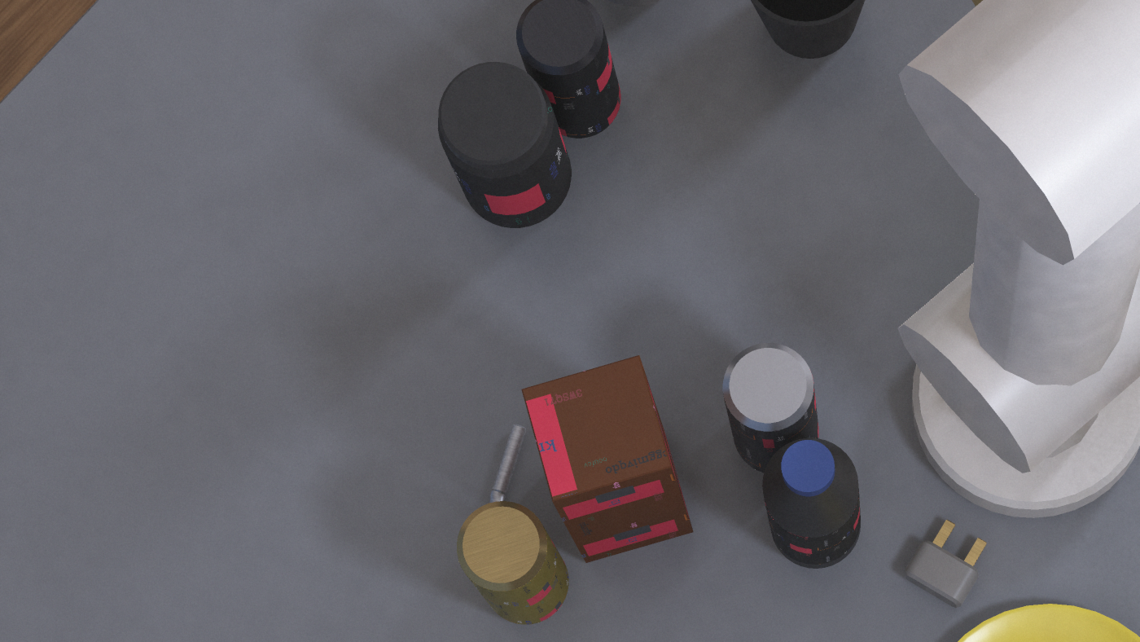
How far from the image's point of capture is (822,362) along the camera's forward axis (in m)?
1.976

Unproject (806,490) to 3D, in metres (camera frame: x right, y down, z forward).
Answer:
(0.133, 0.095, 1.777)

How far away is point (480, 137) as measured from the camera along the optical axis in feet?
6.209

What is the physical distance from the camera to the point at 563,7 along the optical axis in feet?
6.263

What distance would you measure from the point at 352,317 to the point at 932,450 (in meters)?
0.379

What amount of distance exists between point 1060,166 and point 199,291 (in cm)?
85.8

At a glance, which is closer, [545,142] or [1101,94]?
[1101,94]

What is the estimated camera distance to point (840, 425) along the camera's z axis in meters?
1.965

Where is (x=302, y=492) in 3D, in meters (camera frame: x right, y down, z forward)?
(-0.168, 0.108, 1.989)

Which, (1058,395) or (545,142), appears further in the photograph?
(545,142)

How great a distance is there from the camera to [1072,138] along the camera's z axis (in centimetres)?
129.1

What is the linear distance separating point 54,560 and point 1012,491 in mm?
600

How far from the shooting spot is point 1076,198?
1.300 meters

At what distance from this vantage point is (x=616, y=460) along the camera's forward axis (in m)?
1.768

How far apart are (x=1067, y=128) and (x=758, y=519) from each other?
0.700 meters

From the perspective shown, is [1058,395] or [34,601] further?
[34,601]

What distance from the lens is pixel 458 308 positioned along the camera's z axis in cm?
200.9
